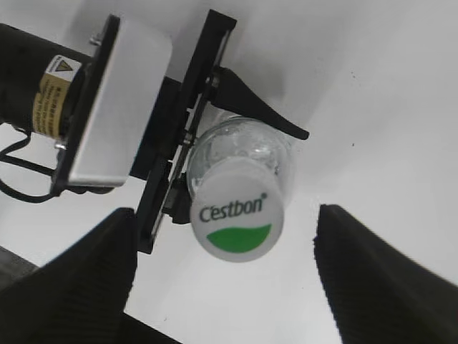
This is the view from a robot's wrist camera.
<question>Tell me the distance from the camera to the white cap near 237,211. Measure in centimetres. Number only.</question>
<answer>11.2</answer>
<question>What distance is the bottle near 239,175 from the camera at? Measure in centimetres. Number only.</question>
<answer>11.5</answer>
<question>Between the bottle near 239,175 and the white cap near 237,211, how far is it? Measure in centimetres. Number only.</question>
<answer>1.2</answer>
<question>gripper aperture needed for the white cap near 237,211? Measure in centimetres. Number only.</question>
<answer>3.0</answer>
